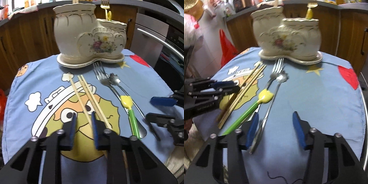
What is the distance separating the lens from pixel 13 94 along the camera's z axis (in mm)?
136

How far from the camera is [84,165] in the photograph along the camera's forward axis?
84mm

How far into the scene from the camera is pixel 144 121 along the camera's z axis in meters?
0.130

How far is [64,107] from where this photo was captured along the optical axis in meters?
0.138

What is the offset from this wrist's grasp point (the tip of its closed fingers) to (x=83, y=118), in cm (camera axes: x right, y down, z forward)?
(0.0, 0.4, 0.0)

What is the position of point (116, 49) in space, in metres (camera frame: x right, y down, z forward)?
(0.060, -0.098, 0.183)

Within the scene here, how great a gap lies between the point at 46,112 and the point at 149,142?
0.600 ft

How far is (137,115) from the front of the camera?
0.137 m

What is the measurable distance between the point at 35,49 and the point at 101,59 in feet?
2.286

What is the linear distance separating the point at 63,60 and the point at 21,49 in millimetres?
668

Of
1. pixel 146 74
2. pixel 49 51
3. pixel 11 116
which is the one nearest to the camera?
pixel 11 116

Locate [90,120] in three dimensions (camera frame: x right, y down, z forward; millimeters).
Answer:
(-2, 44, 127)

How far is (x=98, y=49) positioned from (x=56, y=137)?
0.183 m

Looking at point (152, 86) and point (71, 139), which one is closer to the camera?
point (71, 139)

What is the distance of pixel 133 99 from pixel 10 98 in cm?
26.5

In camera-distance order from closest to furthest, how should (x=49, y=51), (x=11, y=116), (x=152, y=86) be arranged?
1. (x=11, y=116)
2. (x=152, y=86)
3. (x=49, y=51)

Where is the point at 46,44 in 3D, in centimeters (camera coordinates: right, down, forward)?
(-39.0, -42.2, 60.8)

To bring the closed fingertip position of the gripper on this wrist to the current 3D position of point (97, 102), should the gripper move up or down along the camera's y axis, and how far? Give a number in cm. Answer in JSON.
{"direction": "up", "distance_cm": 1.9}

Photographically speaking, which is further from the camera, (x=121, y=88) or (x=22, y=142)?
(x=121, y=88)

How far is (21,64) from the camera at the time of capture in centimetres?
58.0

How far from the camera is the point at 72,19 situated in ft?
0.350

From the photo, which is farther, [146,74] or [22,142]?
[146,74]

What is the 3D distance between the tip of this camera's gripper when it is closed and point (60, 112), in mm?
40

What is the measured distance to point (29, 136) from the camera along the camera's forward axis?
9.6 centimetres

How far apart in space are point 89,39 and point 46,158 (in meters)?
0.181

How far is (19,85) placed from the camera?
0.500 ft

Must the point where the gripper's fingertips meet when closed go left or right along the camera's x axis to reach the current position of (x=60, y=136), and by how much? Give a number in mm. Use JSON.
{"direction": "left", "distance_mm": 17}
